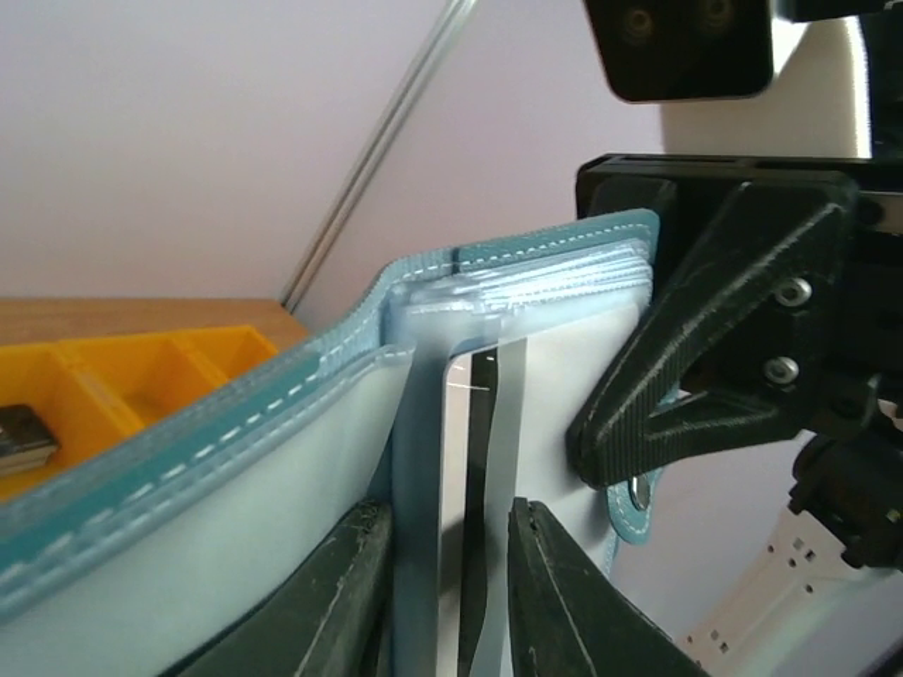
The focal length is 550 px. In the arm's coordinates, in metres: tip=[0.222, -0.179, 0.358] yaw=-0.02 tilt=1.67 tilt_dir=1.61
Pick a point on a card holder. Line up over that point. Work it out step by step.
Card holder: at (217, 535)
Spot straight below the gripper: (450, 529)
Error right in the picture ≈ -0.034 m
Error up in the picture ≈ -0.025 m
Picture right, in the arm's axes = (cos(yaw), sin(yaw)) = (cos(-0.02), sin(-0.02)) = (1.000, -0.020)
Picture up, in the arm's axes = (-sin(yaw), cos(yaw)) = (0.020, 1.000)
Move = error right · picture right + error up · picture up = -0.034 · (1.000, -0.020) + (-0.025) · (0.020, 1.000) = (-0.035, -0.024) m
Goal = tip + move = (0.222, -0.179) + (-0.035, -0.024) = (0.187, -0.203) m
Length of the move = √((-0.035)² + (-0.024)²) = 0.042 m
Lined up before the move (within 0.02 m)? 0.042 ≥ 0.02, so no
